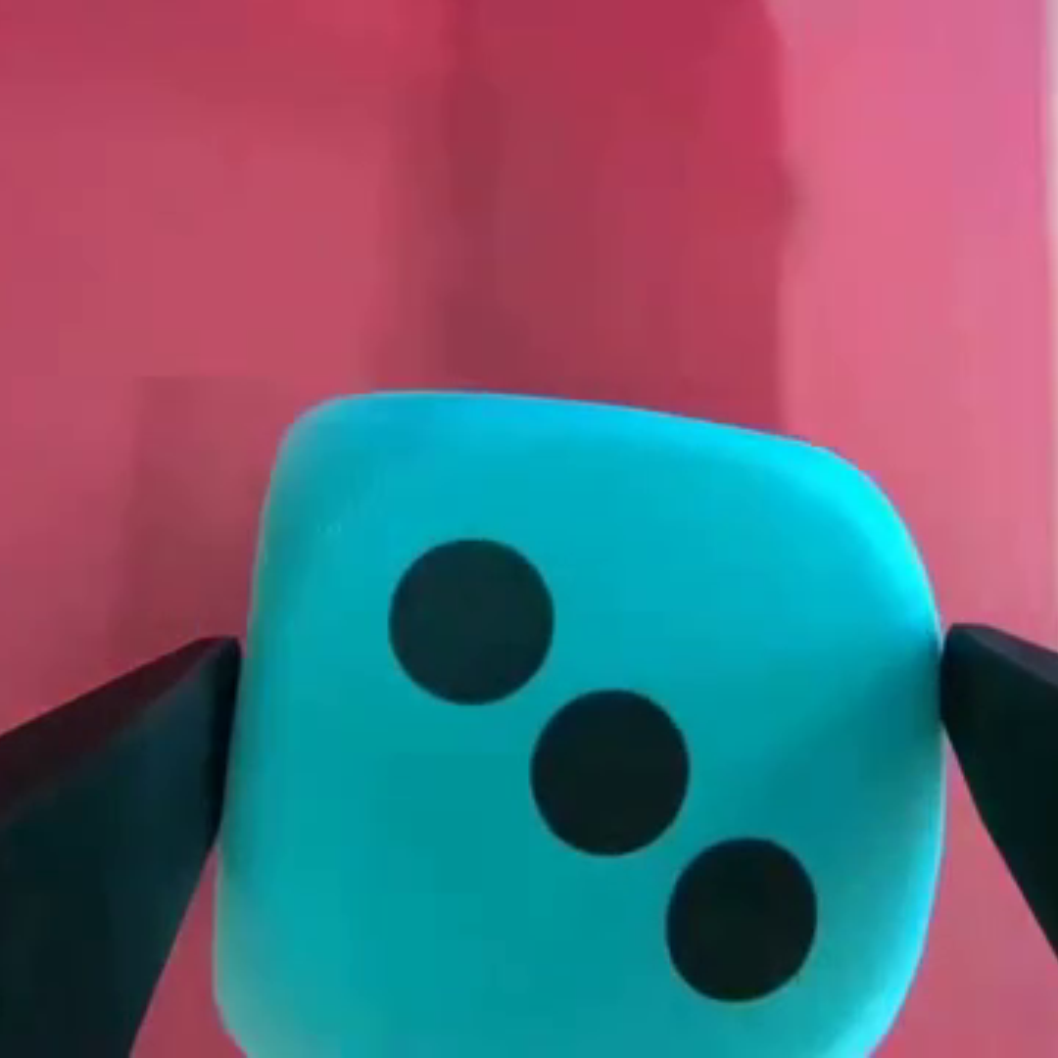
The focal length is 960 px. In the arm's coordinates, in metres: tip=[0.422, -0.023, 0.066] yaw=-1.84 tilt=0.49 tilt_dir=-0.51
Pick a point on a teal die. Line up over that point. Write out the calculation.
Teal die: at (589, 739)
Going straight down, the gripper lands at: (616, 687)
Error right in the picture: about -0.006 m
Error up in the picture: about -0.005 m
Picture right, in the arm's axes = (cos(yaw), sin(yaw)) = (cos(-1.84), sin(-1.84)) = (-0.266, -0.964)
Picture up, in the arm's axes = (-sin(yaw), cos(yaw)) = (0.964, -0.266)
Move = error right * picture right + error up * picture up = -0.006 * (-0.266, -0.964) + (-0.005) * (0.964, -0.266) = (-0.003, 0.007) m
New position = tip + move = (0.422, -0.023) + (-0.003, 0.007) = (0.419, -0.016) m
Length of the move = sqrt((-0.003)^2 + 0.007^2) = 0.008 m
Lined up before the move (within 0.02 m)? 0.008 < 0.02, so yes
